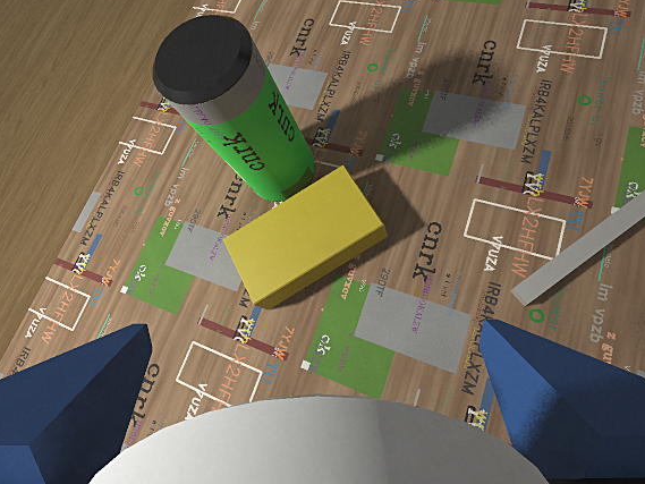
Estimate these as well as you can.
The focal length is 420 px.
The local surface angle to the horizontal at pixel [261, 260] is 0°.
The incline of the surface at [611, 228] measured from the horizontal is 0°.
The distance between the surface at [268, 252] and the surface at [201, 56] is 5 inches.
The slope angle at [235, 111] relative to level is 90°.
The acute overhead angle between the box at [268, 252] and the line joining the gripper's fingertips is 28°.
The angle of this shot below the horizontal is 69°.
